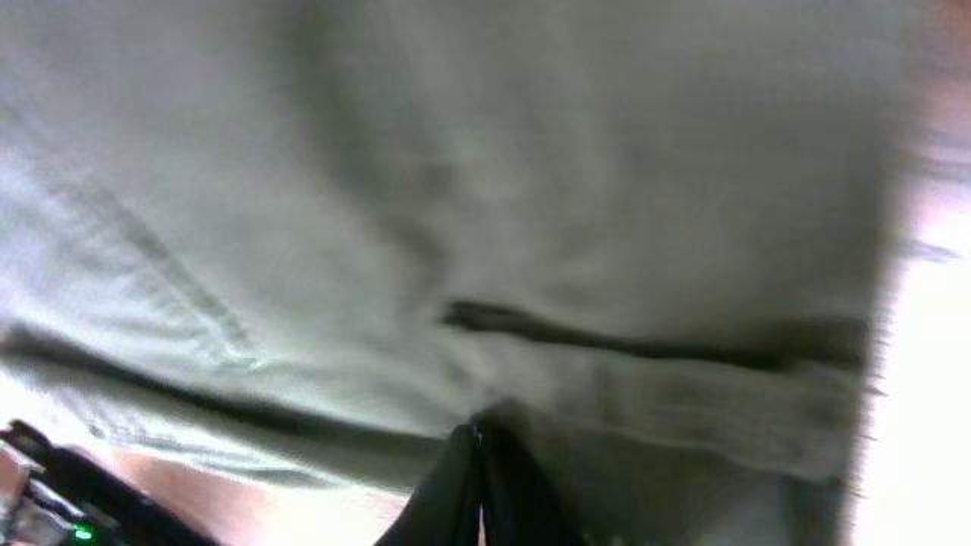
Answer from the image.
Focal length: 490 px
> Up or down from the gripper's aim in the wrist cam: how far to the fabric at pixel (x=301, y=167)? No need to be exact.
5 centimeters up
> Is the fabric at pixel (x=301, y=167) further left than the gripper is?
yes
> Along the gripper's forward direction, how far do the fingertips have left to the fabric at pixel (x=301, y=167)? No need to be exact.
roughly 3 centimeters
